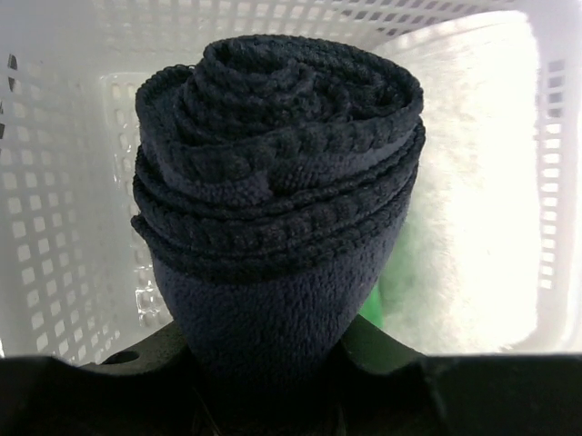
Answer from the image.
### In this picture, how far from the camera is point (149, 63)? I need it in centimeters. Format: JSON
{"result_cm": 22}

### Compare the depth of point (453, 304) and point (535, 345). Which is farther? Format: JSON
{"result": "point (535, 345)"}

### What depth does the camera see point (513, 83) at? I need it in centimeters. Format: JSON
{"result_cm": 21}

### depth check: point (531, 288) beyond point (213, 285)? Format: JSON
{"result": true}

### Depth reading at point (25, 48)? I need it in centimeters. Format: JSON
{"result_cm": 15}

